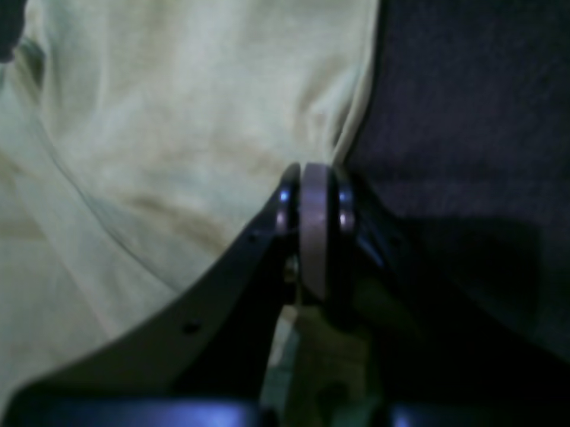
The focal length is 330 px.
Q1. Range to pixel (x=126, y=22)?
A1. 0.149 m

Q2. Camera distance of pixel (x=75, y=372)?
A2. 0.052 m

Q3. whether pixel (x=27, y=276) is farther from the viewer than pixel (x=237, y=75)
A3. yes

Q4. How far back from the lens is pixel (x=243, y=142)?
A4. 0.134 m

Q5. depth of pixel (x=443, y=200)
A5. 0.110 m

Q6. Tell me the distance between pixel (x=237, y=75) and pixel (x=27, y=276).
A6. 0.162 m

Q7. What is the distance between the camera and pixel (x=388, y=191)?
A7. 0.118 m

